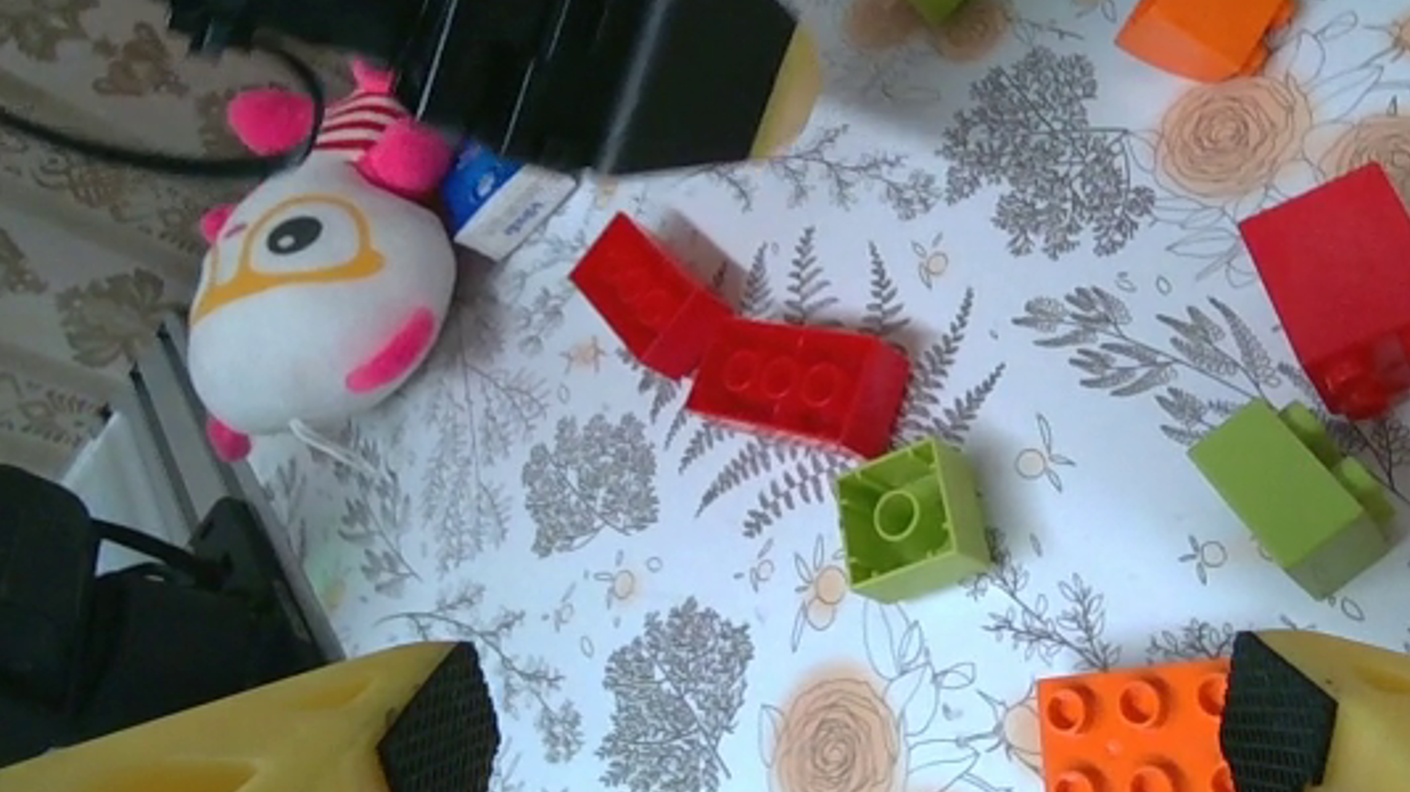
**Question:** Turning the image 90 degrees counterclockwise, in which half would the orange brick seen at (1131, 740) land, bottom or top?
**Answer:** top

**Question:** Is the green lego seen at (1310, 505) lost if only the right half of the frame is kept?
**Answer:** no

